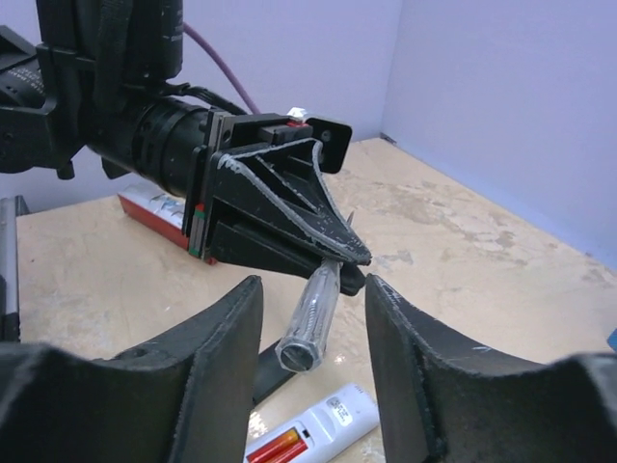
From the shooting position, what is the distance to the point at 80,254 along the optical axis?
1.643 ft

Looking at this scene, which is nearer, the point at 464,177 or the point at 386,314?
the point at 386,314

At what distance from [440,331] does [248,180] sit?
11.4 centimetres

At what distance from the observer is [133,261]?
494mm

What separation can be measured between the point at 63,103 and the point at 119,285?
29.1 cm

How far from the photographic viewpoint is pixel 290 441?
1.001 ft

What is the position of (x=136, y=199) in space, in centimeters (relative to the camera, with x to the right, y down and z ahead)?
(-25.2, -5.4, 53.0)

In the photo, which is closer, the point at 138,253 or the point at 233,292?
the point at 233,292

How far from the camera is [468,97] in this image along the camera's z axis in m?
0.696

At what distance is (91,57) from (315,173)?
0.142 m

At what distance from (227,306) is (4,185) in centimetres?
65.8

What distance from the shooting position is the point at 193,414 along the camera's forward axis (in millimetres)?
67

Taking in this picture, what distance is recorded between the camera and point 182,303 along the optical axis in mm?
443

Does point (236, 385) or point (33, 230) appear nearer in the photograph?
point (236, 385)

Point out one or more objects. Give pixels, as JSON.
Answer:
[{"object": "clear-handled screwdriver", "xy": [310, 316]}]

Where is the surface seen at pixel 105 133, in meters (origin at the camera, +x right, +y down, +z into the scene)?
(-0.131, -0.064, 0.233)

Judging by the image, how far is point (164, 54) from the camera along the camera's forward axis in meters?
0.210

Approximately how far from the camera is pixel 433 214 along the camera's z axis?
625 mm
